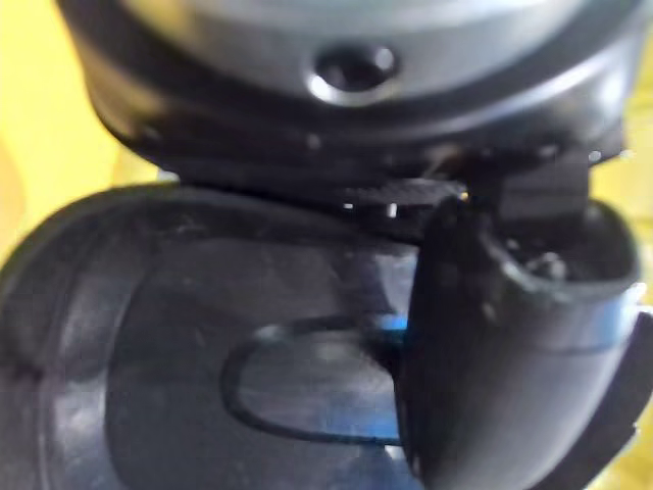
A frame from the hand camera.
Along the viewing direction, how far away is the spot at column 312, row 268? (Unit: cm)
7.4

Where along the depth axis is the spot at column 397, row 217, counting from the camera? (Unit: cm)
7.0

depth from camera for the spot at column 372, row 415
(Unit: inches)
3.2

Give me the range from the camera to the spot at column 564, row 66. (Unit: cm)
3.5

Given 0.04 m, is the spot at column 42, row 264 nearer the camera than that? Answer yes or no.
no

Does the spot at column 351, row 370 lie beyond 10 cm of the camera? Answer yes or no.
no

